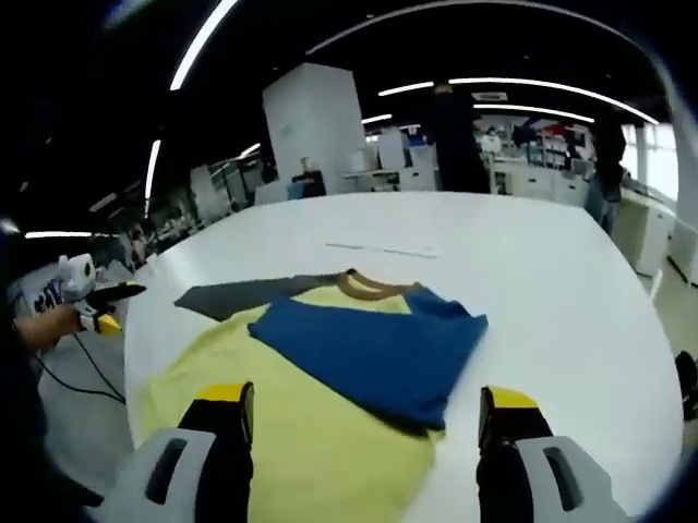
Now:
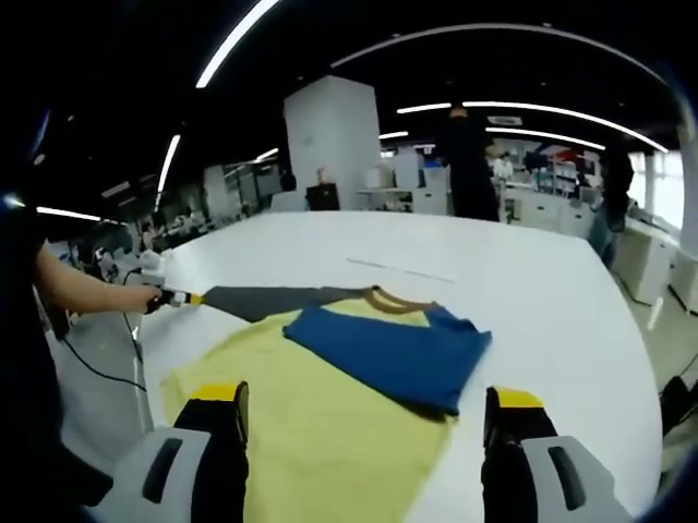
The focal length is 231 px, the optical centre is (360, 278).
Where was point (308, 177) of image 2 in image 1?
[291, 167]
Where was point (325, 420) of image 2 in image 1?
[287, 432]
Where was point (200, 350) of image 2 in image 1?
[172, 356]
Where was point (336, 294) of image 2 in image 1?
[308, 283]
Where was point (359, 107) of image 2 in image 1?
[338, 92]
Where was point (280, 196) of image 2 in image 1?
[264, 188]
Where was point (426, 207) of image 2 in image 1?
[414, 186]
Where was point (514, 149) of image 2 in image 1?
[501, 125]
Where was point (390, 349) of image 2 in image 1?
[363, 344]
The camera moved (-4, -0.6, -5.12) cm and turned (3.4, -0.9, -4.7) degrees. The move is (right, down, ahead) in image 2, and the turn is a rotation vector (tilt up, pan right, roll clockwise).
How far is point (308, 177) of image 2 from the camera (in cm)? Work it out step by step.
Same point in image 1: (291, 167)
Lens distortion: too large to triangulate
Depth by eye: about 317.4 cm
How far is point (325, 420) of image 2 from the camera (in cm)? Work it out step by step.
Same point in image 1: (287, 432)
Lens distortion: too large to triangulate
Depth by eye: about 21.7 cm
